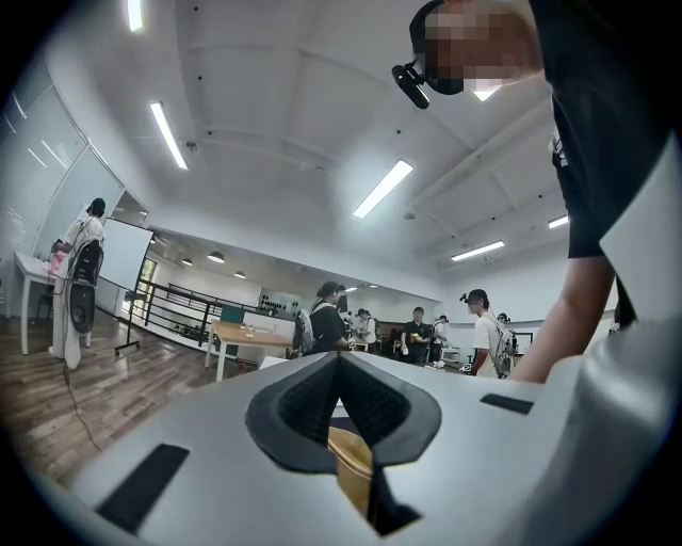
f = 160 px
Find the real distance, not the image one, between point x=190, y=309 and point x=229, y=210. Measure in m. No need to be exact. Answer in JSON.

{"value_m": 2.5}

Find the real distance, not the image one, between point x=486, y=258 and point x=364, y=226. Measure in m. No need to be exact. Answer in JSON.

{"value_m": 3.3}

Find the real distance, not the image one, between point x=286, y=180 and point x=345, y=195. Measure in m. No need to be exact. Answer in JSON.

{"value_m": 1.3}

I need to know: is point x=302, y=302 nearer the camera than point x=345, y=195 is? Answer in JSON.

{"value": false}

Where along the depth axis is point x=286, y=180, counting from the camera, in m? No need to be exact. Answer in JSON.

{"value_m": 3.1}

Please tell me the depth of point x=364, y=226 as seen from the camera. Measure in m. No need to be exact. Answer in JSON.

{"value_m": 4.1}

Find the depth of point x=486, y=258. Measure in m. No need to be exact. Answer in JSON.

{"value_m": 3.3}

Find the depth of point x=229, y=210. Measure in m. No need to be exact. Answer in JSON.

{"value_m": 3.0}

